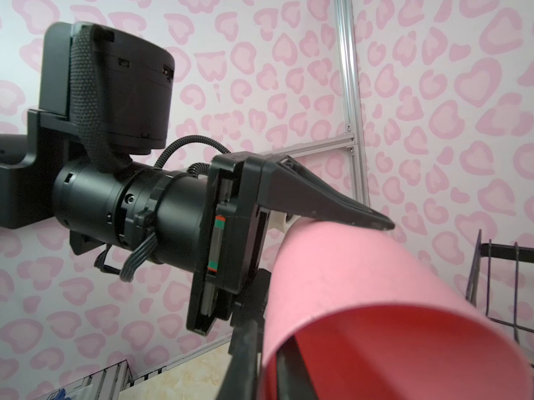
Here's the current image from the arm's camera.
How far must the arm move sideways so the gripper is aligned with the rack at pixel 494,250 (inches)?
Looks like 11.6 in to the right.
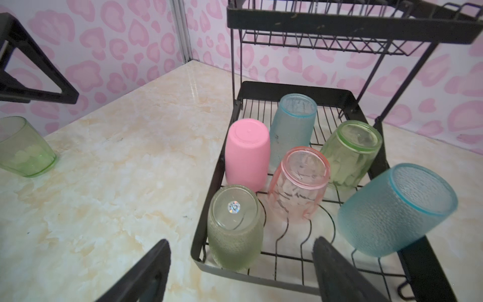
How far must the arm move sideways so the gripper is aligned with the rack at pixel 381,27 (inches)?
Looks like 5.7 in to the right.
